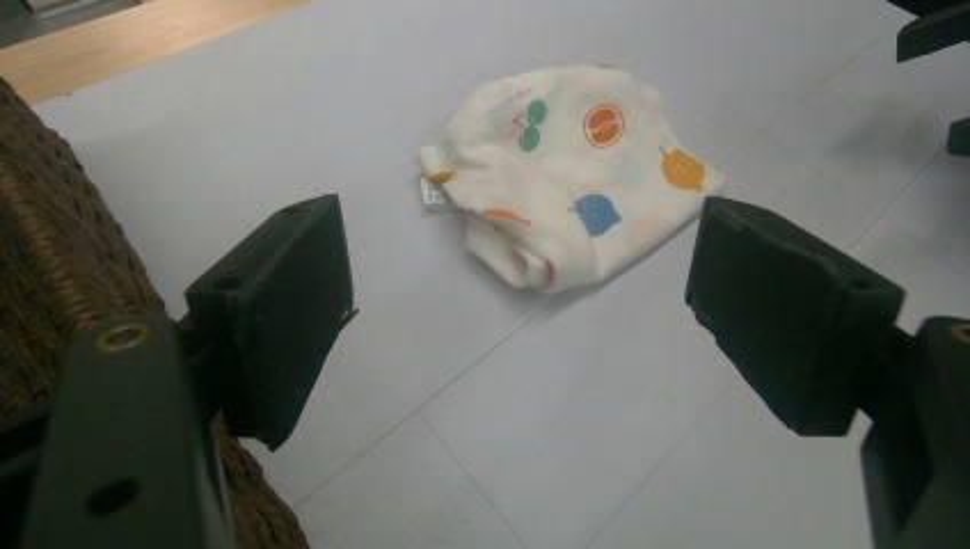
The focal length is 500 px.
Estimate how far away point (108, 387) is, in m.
0.062
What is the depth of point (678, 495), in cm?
21.8
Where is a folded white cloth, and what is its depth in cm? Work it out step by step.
Position in the image: (566, 191)
Endpoints: (492, 82), (633, 260)
Apparent span = √((633 - 492)² + (260 - 82)²) = 227 px
Actual span ≈ 13.1 cm
Depth = focal length · actual span / apparent span = 500 · 13.1 / 227 = 28.9 cm
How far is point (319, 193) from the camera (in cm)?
28.6
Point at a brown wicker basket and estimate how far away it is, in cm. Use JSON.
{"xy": [44, 264], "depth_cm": 13.3}
